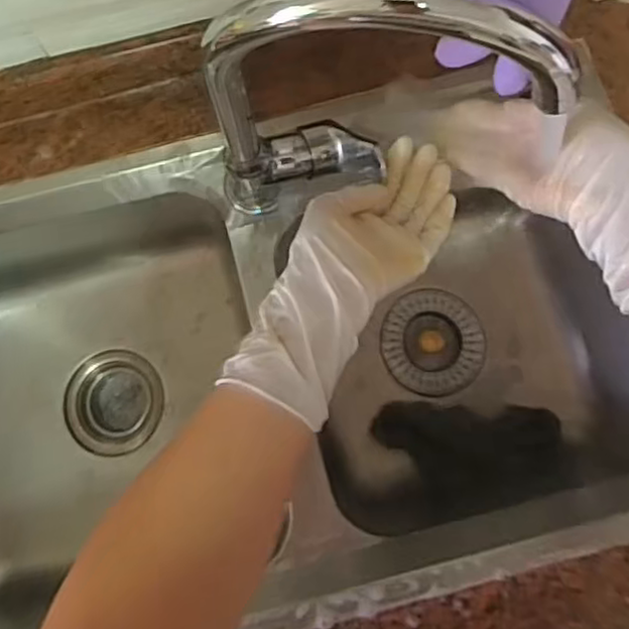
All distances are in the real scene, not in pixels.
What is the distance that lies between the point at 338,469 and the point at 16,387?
37.6 centimetres

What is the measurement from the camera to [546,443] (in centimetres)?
75.3

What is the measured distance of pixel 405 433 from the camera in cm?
76.9

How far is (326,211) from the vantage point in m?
0.470

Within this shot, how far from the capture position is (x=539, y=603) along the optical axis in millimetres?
576

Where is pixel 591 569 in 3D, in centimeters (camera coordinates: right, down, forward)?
(20.4, 17.7, 57.8)

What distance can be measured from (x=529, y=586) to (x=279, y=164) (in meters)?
0.366

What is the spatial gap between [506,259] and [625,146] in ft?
1.159

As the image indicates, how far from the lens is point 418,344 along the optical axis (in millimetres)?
786

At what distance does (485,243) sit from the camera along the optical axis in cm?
76.2

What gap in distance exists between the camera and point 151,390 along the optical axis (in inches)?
32.42

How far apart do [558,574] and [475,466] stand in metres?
0.190

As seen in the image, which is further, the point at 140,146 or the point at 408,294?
the point at 408,294

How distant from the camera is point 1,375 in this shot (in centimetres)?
80.1

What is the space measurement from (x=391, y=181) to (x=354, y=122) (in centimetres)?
13.2

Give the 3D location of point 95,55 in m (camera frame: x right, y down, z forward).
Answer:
(-0.186, -0.222, 0.543)

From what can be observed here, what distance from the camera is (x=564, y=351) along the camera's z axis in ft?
2.492

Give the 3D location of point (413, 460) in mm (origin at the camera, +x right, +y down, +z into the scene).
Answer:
(100, 136, 765)

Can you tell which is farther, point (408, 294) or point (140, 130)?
point (408, 294)

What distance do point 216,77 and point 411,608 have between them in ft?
1.389
